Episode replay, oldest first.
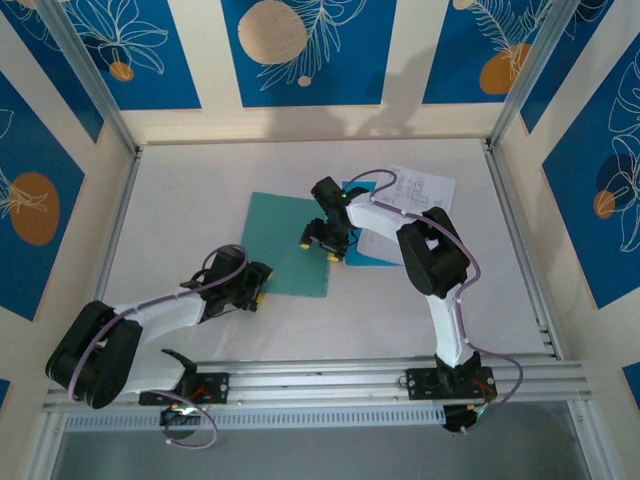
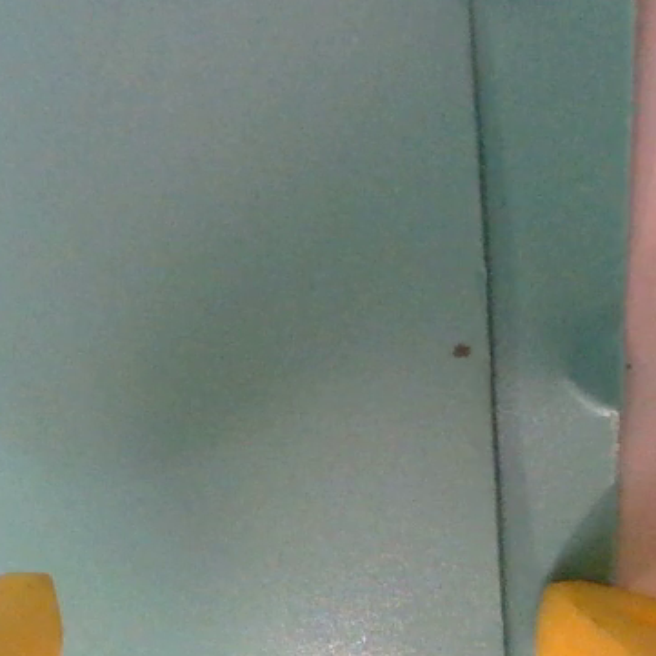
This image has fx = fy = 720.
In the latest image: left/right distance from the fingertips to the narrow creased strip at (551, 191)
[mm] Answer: right 22mm
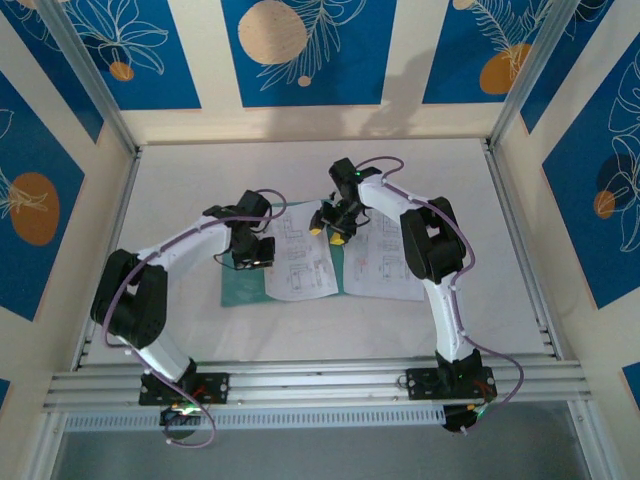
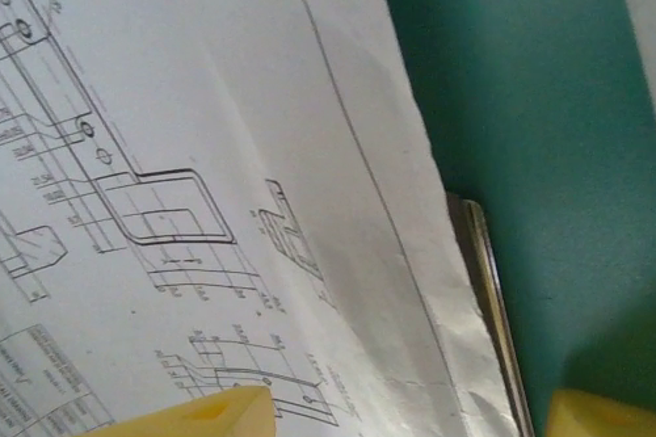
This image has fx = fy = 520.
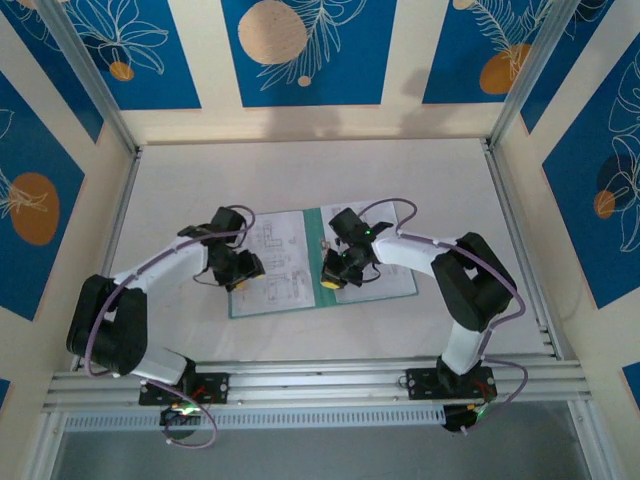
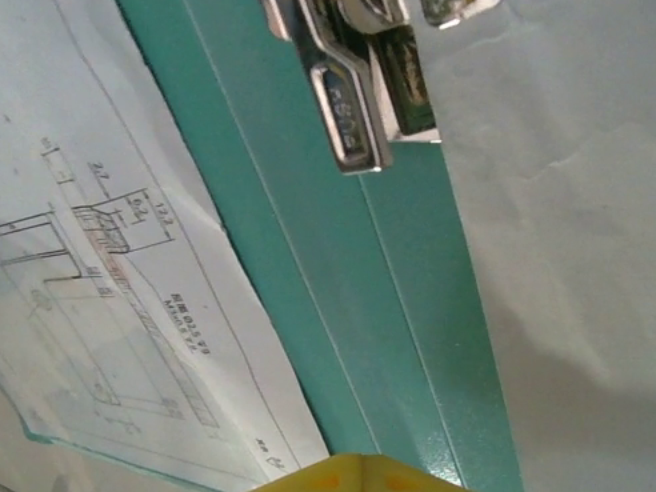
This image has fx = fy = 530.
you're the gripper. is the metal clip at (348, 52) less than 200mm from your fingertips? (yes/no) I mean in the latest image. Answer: yes
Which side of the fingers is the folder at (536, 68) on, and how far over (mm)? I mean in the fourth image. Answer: right 16mm
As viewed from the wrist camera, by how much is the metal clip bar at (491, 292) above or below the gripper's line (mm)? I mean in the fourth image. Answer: up 26mm
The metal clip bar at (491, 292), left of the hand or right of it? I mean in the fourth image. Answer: right
